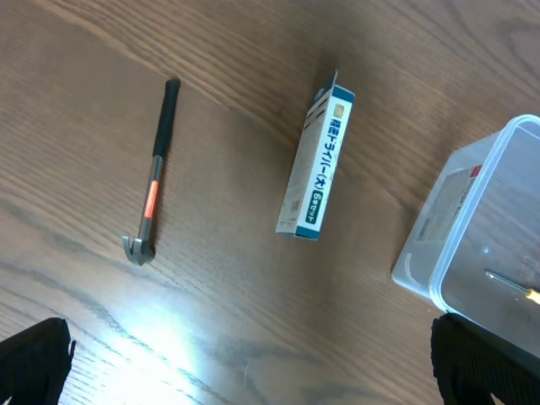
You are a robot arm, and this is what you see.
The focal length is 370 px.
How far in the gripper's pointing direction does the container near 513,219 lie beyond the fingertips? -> 28.7 centimeters.
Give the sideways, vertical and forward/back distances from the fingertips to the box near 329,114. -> 6.6 centimeters to the right / 0.3 centimeters up / 24.4 centimeters forward.
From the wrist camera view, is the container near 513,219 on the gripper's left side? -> Nope.
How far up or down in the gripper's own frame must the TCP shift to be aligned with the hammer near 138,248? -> 9.8 centimeters down.
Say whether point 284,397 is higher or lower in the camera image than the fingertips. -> Lower.
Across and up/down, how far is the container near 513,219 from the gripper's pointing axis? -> 29.3 centimeters to the right / 12.4 centimeters down.
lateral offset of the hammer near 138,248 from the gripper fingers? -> 9.6 centimeters to the left.
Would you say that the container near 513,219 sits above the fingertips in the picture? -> Yep.
